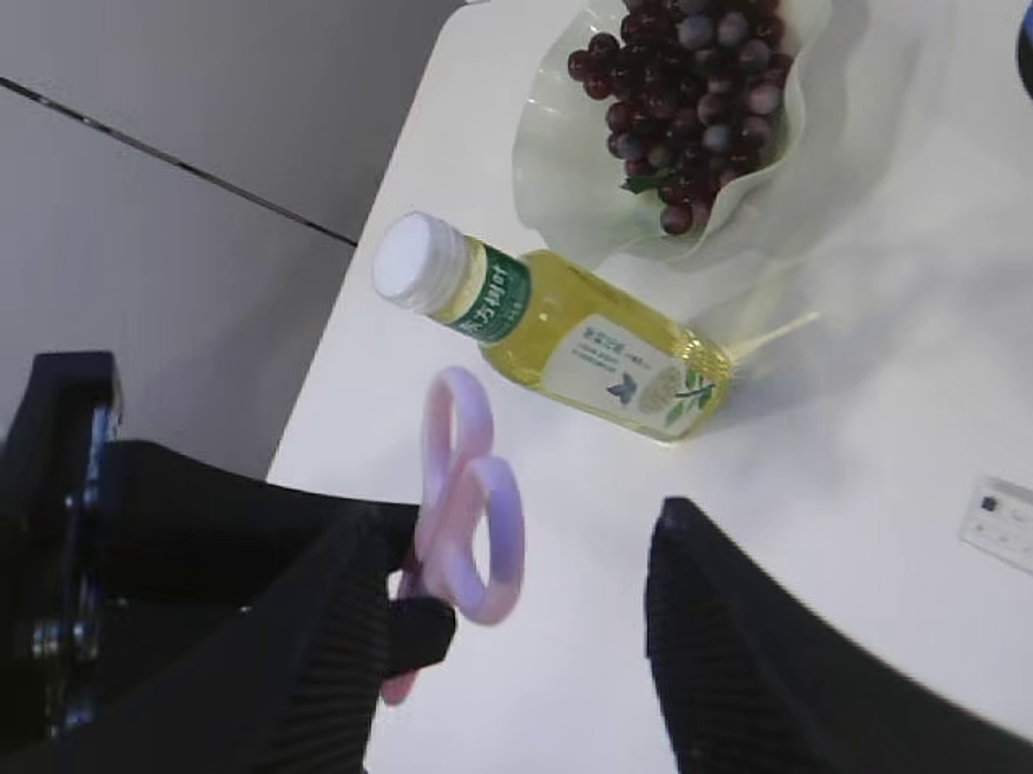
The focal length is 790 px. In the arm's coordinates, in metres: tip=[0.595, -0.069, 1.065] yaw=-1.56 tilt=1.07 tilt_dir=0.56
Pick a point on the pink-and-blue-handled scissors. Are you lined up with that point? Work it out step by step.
Pink-and-blue-handled scissors: at (468, 484)
Spot straight below the gripper: (998, 626)
Gap right in the picture ≈ -0.032 m
Gap up in the picture ≈ 0.015 m
Picture right, in the arm's axes = (cos(yaw), sin(yaw)) = (cos(-1.56), sin(-1.56)) = (0.011, -1.000)
Picture up, in the arm's axes = (-sin(yaw), cos(yaw)) = (1.000, 0.011)
Move = gap right · picture right + gap up · picture up = -0.032 · (0.011, -1.000) + 0.015 · (1.000, 0.011) = (0.015, 0.032) m
Target = tip + move = (0.595, -0.069) + (0.015, 0.032) = (0.610, -0.037) m
Length of the move = √(0.015² + 0.032²) = 0.035 m
Lined up (within 0.02 m)? 0.035 ≥ 0.02, so no
